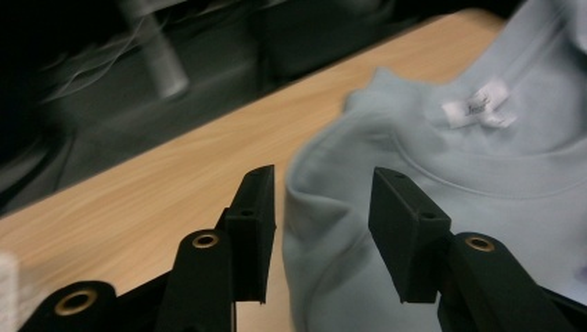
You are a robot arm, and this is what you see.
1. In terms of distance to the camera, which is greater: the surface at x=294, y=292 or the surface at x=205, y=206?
The surface at x=205, y=206.
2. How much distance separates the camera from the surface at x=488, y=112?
About 32.0 cm.
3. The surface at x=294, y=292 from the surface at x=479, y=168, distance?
About 21.1 cm.
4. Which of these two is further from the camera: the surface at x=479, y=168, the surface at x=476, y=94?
The surface at x=476, y=94.
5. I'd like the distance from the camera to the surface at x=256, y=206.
About 7.6 cm.
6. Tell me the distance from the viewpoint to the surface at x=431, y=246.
About 7.2 cm.
